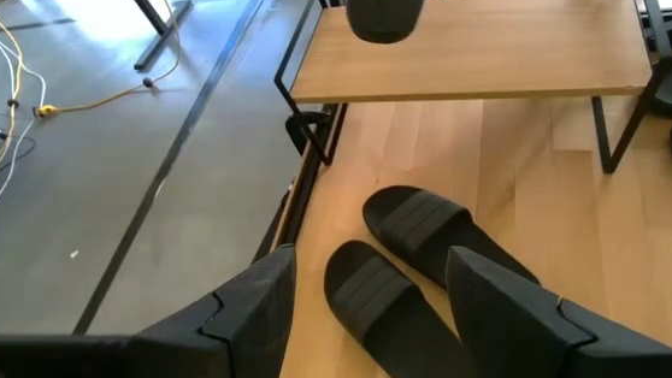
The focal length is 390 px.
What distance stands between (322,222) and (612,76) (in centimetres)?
38.7

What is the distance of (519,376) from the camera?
69mm

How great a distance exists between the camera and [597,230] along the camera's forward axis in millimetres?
461

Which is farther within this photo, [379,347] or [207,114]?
[207,114]

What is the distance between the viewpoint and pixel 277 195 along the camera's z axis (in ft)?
5.70

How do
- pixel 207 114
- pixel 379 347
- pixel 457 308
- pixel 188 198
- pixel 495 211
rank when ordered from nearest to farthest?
pixel 457 308
pixel 379 347
pixel 495 211
pixel 188 198
pixel 207 114

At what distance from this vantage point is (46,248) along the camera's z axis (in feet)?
6.35

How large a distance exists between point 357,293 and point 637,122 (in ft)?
1.16

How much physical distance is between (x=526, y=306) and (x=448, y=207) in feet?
1.37

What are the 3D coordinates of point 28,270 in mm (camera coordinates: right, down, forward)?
(-1512, 400, 1889)

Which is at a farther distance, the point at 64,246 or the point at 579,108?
the point at 64,246

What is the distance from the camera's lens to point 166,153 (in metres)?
2.10

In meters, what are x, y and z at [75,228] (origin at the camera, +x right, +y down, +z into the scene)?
(-1.326, 0.199, 1.962)

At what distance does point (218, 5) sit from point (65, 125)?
133.5 centimetres

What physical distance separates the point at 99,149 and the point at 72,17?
192.7 centimetres

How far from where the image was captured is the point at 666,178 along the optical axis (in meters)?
0.47

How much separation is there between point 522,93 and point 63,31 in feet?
13.15

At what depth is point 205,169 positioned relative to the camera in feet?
6.41

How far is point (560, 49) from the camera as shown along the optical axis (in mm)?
440

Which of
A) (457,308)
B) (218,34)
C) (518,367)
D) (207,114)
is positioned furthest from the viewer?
(218,34)

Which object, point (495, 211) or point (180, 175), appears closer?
point (495, 211)

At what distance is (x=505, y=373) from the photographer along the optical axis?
74 millimetres

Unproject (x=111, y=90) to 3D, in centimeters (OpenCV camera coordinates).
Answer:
(-149.6, -65.3, 258.5)
